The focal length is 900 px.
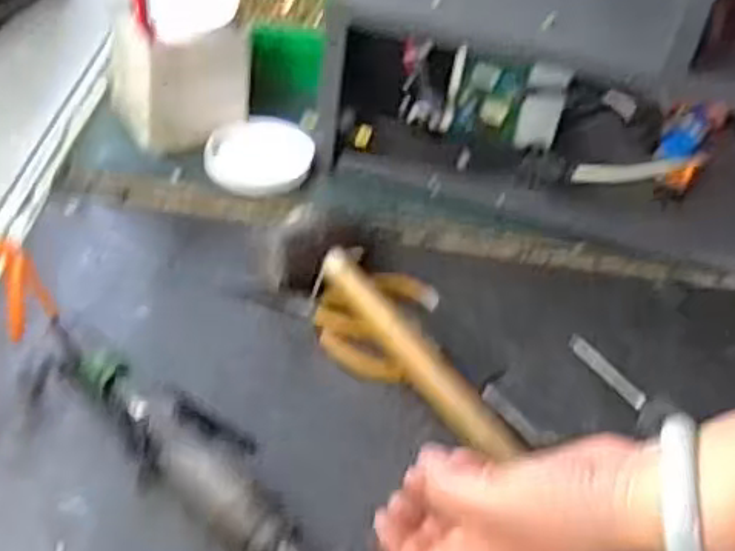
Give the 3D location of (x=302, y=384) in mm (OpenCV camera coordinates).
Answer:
(-49, 81, 673)

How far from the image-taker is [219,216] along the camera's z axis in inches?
31.80

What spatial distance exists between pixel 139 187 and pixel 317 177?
166mm

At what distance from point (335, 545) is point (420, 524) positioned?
7.5cm

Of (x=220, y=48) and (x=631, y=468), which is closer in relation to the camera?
(x=631, y=468)

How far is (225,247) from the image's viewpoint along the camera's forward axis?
0.79 m

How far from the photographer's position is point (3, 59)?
1.00 meters

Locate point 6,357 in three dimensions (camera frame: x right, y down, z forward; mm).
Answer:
(-266, 61, 647)

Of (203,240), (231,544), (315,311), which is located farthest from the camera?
(203,240)

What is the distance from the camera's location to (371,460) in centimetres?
61.8

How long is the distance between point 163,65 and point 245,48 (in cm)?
8.2

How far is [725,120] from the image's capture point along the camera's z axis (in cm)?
84.6

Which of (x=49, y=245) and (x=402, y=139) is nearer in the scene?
(x=49, y=245)

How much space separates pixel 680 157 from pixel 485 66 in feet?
0.61

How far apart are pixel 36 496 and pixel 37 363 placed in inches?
4.52

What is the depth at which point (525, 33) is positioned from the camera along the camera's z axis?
2.684 feet

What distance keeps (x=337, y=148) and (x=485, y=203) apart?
0.14 metres

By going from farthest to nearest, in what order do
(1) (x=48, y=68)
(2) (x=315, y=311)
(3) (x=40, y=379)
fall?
(1) (x=48, y=68), (2) (x=315, y=311), (3) (x=40, y=379)

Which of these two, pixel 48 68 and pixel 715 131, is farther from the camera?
pixel 48 68

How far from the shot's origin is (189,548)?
55.5cm

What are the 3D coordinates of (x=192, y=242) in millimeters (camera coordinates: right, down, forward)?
(-154, -29, 786)

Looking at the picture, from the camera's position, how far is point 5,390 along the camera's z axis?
2.076 feet

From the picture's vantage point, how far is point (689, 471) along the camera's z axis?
1.313 feet
